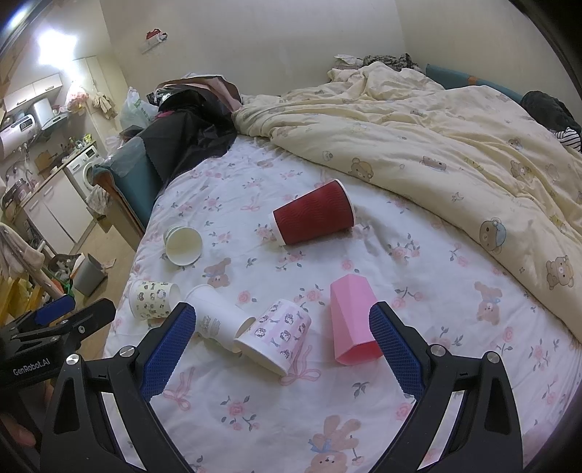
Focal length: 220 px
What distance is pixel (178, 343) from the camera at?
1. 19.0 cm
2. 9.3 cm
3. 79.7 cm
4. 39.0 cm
2
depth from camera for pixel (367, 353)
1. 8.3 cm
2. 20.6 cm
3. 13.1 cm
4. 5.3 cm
2
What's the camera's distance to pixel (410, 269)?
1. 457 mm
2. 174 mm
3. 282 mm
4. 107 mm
3
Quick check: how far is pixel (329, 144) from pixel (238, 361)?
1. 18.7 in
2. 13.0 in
1
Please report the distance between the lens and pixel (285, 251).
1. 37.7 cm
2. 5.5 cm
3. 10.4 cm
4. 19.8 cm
1
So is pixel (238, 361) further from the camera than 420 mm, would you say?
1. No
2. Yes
1
